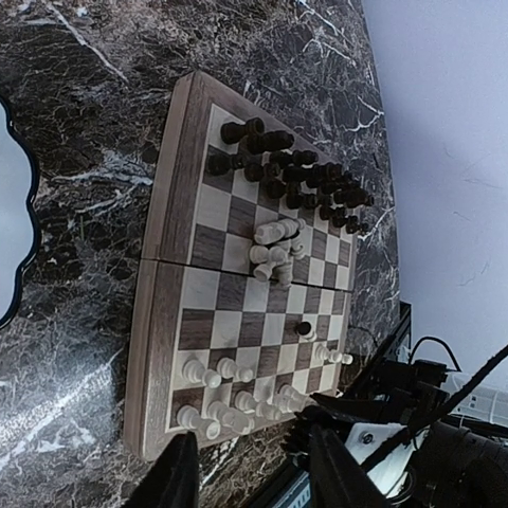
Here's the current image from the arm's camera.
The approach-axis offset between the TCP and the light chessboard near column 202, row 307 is 15.8cm.
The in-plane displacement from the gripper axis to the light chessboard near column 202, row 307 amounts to 3.4cm to the left and 5.1cm down.
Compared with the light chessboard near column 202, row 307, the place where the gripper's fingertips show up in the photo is lower.
